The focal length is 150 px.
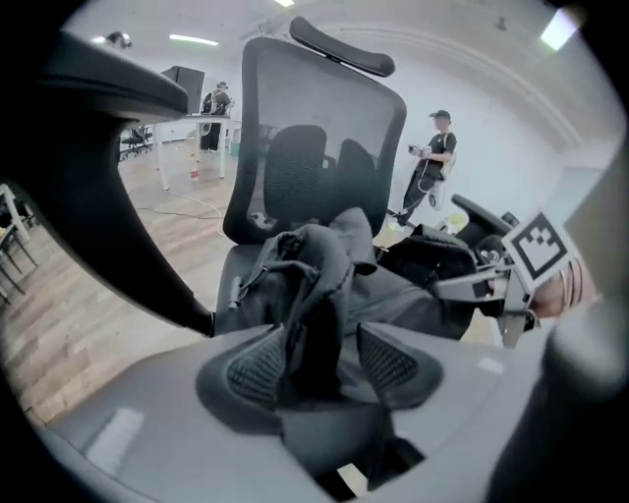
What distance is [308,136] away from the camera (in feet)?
0.974

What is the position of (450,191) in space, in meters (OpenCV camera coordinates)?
(2.019, -0.905, 1.712)

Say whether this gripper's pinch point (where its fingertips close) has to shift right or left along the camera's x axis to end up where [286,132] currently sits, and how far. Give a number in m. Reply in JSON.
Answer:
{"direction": "left", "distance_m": 0.077}

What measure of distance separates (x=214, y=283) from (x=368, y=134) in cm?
89.9

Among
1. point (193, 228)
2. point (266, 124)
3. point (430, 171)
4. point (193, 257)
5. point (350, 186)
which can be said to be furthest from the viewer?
point (430, 171)

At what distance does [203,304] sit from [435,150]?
2.515 meters

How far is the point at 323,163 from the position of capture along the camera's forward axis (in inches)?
13.21

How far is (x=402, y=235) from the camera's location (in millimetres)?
1884

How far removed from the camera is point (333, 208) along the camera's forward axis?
1.290 feet

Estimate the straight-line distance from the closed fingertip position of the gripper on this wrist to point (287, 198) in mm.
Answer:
296

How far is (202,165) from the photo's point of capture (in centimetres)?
179.7

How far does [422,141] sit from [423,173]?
80.7cm

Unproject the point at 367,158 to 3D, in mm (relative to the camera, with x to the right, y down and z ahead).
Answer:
(143, -266, 377)

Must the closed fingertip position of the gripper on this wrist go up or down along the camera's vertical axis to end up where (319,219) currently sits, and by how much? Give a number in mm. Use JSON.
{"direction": "up", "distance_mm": 136}

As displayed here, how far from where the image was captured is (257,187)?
0.975 ft

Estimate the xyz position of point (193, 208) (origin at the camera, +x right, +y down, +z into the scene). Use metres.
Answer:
(-1.042, -0.351, 1.005)

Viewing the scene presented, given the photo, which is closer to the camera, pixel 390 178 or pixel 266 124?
pixel 266 124

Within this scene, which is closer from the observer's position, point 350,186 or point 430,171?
point 350,186

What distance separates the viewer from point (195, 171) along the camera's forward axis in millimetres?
1320

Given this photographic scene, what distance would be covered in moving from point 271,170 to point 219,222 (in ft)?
3.076

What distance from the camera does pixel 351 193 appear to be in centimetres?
39.6

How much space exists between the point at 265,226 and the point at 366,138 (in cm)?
37.5

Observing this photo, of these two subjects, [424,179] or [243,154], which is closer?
[243,154]

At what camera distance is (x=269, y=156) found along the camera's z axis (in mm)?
281

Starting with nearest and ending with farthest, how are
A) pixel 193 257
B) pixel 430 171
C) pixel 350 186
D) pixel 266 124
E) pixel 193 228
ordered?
pixel 266 124 → pixel 350 186 → pixel 193 257 → pixel 193 228 → pixel 430 171

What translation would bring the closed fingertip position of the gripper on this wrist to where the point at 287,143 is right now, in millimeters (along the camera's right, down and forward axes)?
(-75, -292, 176)

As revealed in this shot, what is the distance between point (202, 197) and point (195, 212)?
280 millimetres
